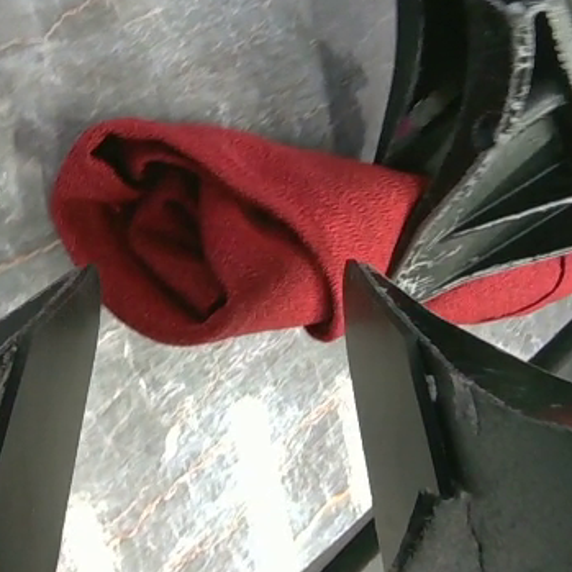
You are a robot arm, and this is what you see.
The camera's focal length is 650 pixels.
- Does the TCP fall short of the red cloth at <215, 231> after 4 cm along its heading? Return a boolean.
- false
